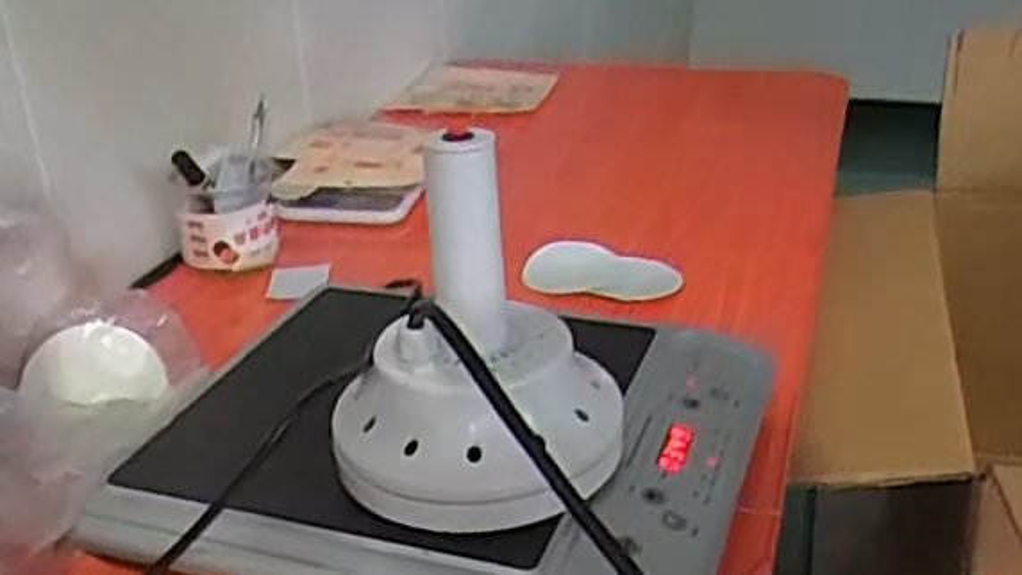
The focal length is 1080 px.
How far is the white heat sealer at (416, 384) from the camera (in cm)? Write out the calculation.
Edge pixels: (476, 128), (476, 532)
Real size ≈ 20.2 cm
Size in pixels = 532 − 128 = 404 px
Depth = focal length × real size ÷ size in pixels = 1080 × 20.2 ÷ 404 = 54.0 cm
